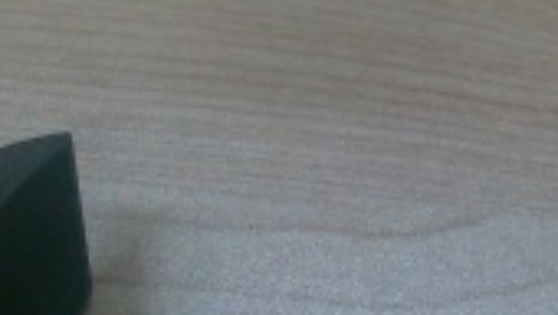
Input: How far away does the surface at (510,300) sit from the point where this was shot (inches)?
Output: 3.7 inches.
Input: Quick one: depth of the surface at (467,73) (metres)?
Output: 0.109 metres.
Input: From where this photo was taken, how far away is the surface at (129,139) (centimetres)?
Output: 11.1 centimetres.
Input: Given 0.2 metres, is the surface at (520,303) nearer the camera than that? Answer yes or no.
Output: Yes.
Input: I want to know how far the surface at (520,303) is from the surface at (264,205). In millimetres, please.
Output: 38 millimetres.
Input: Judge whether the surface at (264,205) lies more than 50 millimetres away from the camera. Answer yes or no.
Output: Yes.
